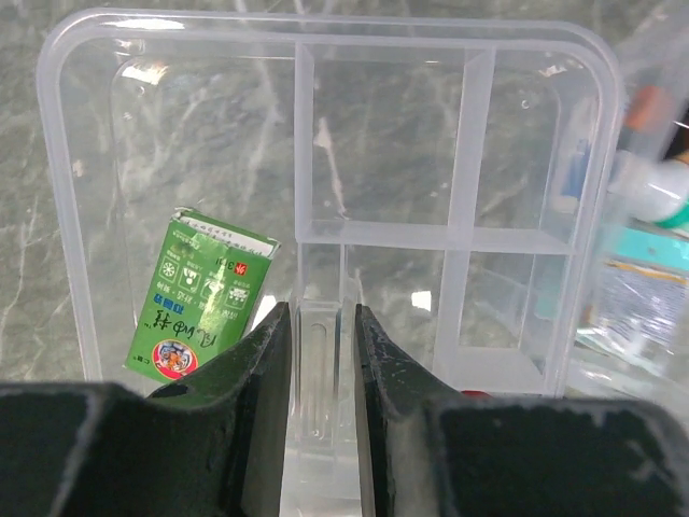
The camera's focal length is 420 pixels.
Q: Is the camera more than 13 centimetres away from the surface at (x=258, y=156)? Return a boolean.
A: true
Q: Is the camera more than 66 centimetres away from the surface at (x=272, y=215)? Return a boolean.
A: false
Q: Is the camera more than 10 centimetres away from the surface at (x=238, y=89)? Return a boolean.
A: true
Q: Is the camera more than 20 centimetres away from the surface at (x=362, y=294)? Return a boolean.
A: true
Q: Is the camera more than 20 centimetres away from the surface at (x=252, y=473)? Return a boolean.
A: false
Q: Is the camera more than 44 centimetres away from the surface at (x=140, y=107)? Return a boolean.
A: false
